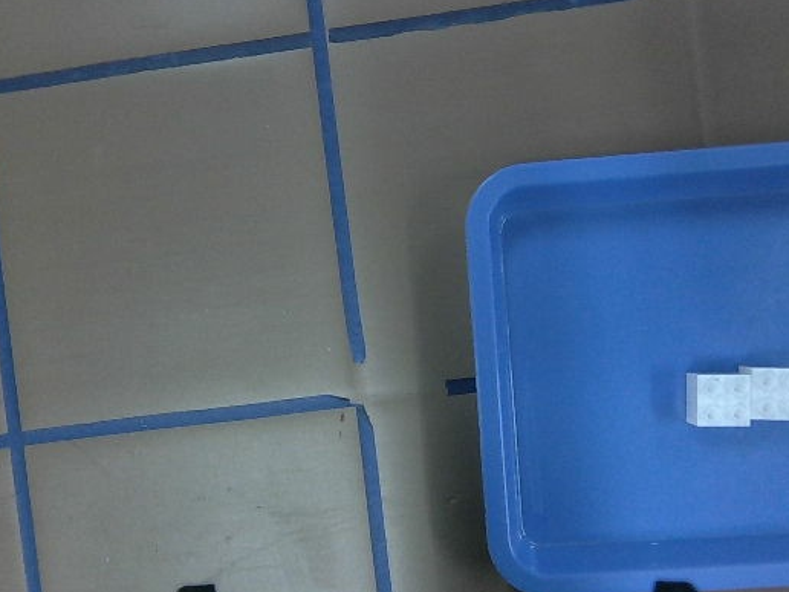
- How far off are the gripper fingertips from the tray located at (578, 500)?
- 32.7cm
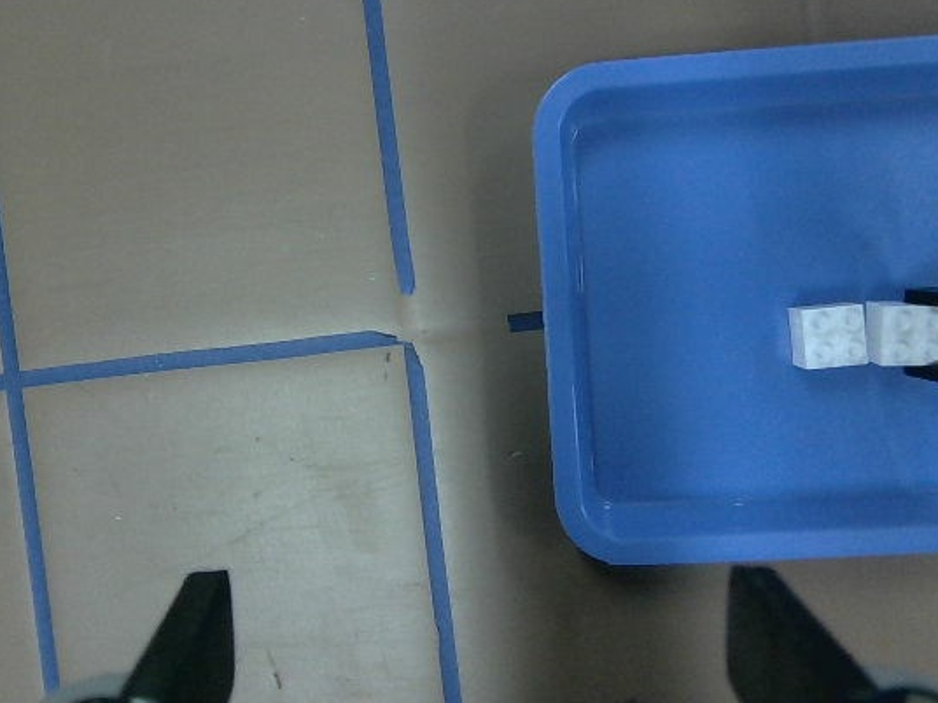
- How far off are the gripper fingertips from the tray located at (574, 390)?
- 27.8cm
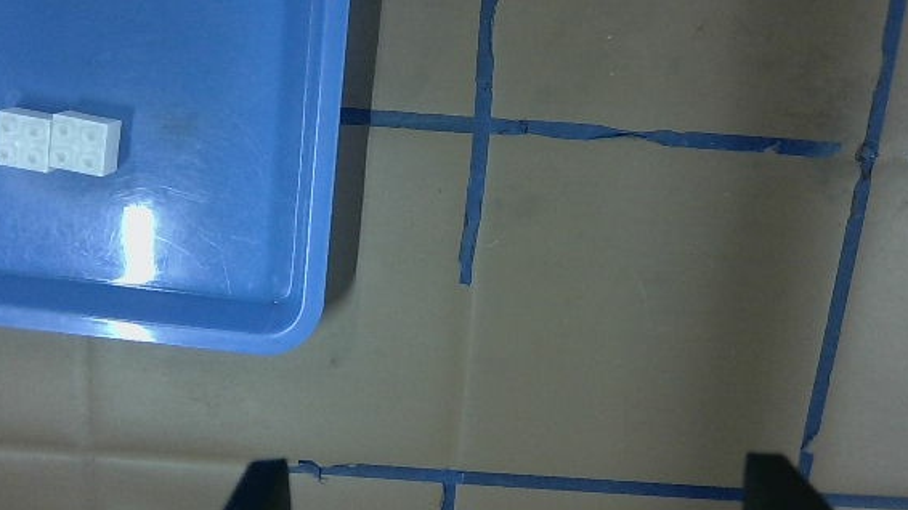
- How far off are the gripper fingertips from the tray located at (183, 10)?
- 36.7cm
